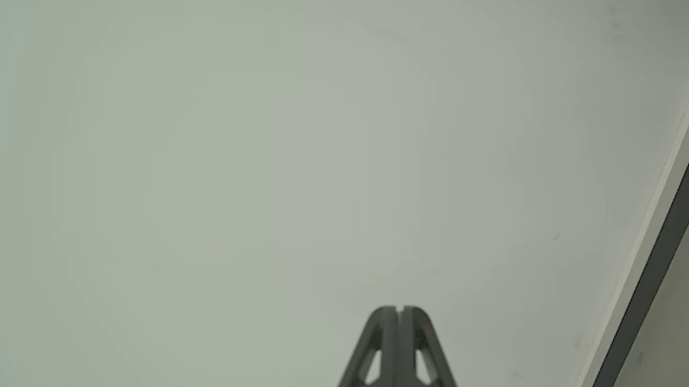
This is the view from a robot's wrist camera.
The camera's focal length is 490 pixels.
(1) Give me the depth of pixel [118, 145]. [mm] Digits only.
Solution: 670
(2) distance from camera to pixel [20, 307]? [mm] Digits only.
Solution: 768
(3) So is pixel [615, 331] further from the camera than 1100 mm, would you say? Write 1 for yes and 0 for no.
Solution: 0
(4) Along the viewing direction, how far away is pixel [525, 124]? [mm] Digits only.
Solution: 631
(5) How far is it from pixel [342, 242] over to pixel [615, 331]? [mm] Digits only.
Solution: 483
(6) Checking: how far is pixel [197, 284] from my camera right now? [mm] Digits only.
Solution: 746
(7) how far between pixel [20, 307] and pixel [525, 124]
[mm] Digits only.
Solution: 788
